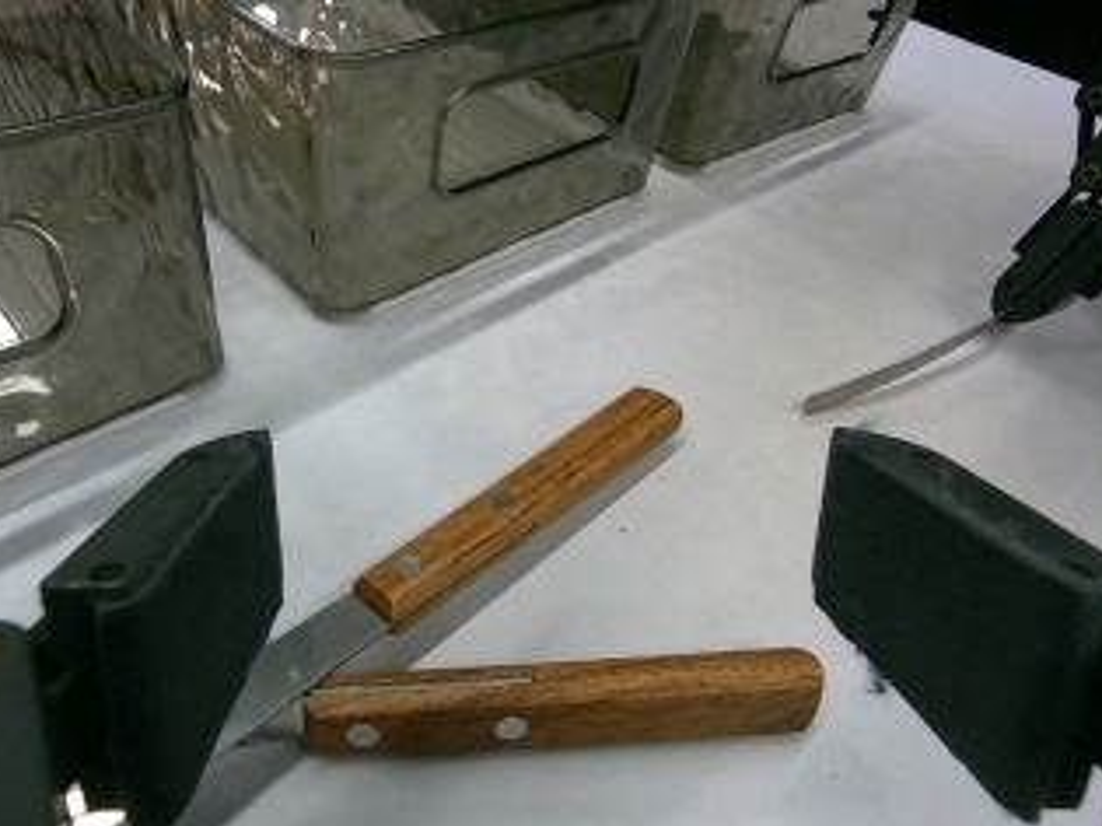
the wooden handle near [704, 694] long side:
3.8 inches
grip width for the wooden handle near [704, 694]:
0.6 inches
